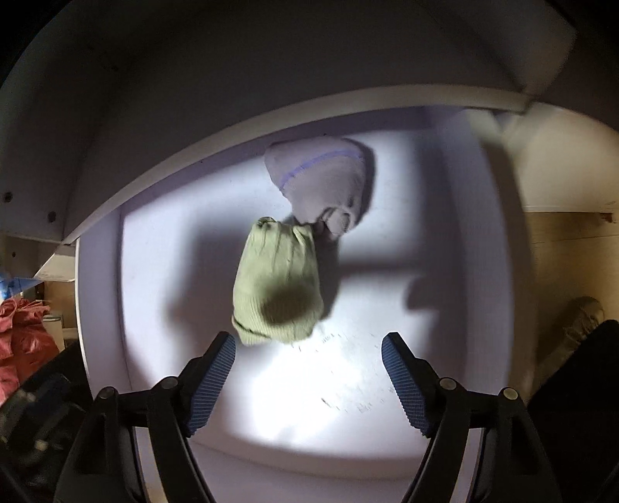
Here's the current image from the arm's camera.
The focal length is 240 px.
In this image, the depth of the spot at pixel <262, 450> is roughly 182 mm.
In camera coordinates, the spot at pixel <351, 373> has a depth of 163 mm.
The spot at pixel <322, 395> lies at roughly 168 mm from the camera.
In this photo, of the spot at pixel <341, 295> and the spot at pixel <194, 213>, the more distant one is the spot at pixel <194, 213>.
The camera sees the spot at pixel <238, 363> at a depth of 192 mm.
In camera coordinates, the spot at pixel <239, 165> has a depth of 200 mm.
